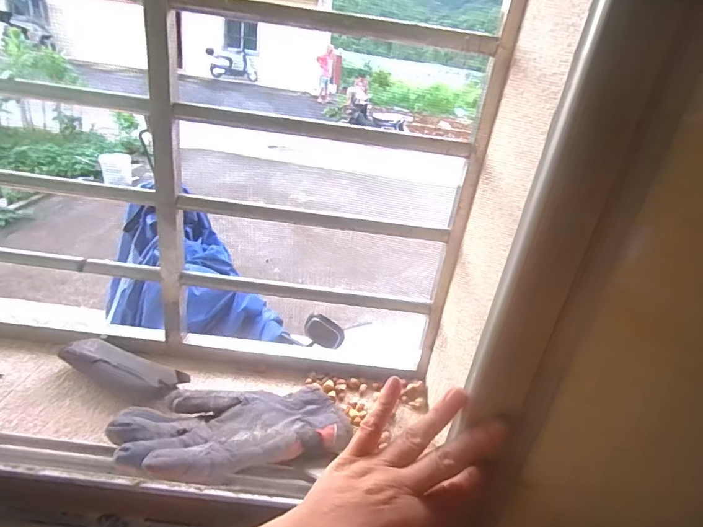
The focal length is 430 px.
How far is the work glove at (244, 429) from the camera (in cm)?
48.6
